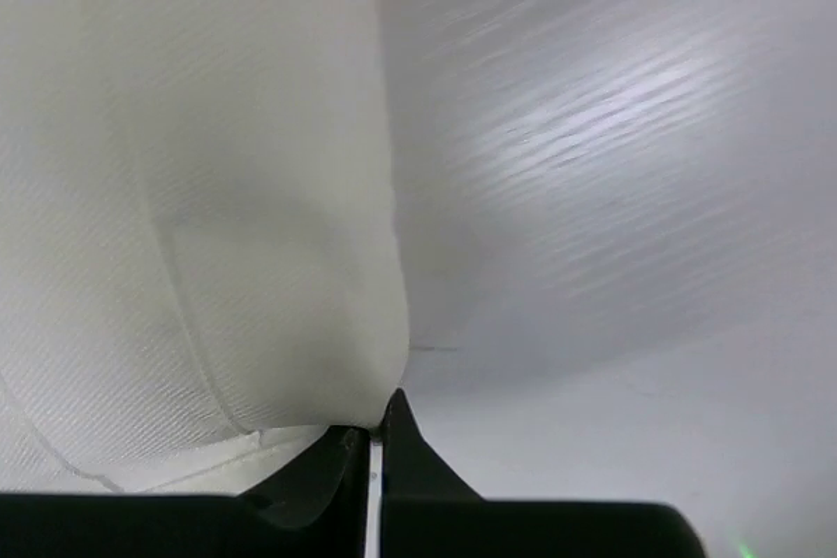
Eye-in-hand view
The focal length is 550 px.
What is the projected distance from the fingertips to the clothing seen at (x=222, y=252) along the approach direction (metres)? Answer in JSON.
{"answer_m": 0.009}
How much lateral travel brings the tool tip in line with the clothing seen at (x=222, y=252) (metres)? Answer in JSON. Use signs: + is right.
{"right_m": -0.034}
